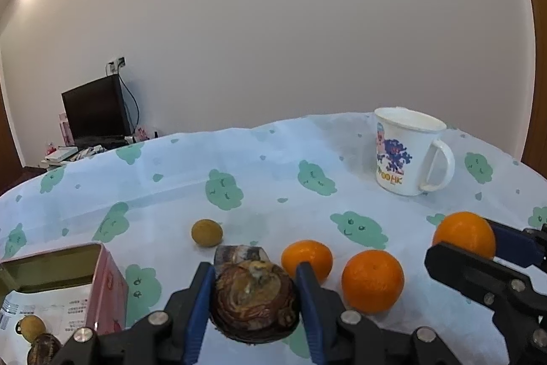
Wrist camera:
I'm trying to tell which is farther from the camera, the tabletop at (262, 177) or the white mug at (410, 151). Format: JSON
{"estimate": "tabletop"}

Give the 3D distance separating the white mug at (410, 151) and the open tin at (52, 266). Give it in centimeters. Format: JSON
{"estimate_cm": 39.3}

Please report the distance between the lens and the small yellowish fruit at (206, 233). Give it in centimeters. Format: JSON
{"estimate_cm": 23.3}

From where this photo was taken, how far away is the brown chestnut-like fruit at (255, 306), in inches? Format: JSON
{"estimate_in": 3.7}

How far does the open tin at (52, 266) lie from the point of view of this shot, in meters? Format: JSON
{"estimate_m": 0.177}

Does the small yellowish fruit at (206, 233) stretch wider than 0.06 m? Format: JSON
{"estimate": false}

